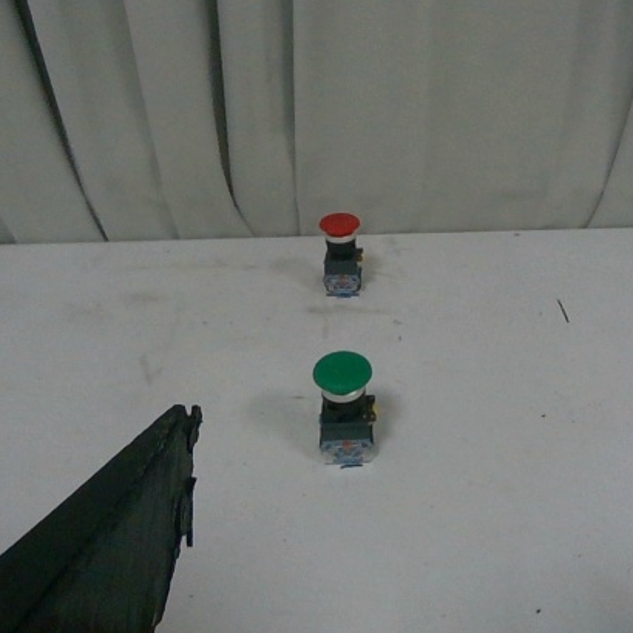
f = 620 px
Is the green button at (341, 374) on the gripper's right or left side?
left
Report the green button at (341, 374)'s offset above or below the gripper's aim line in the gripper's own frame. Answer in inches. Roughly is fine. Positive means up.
-7
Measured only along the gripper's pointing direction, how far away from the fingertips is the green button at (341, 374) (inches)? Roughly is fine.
9
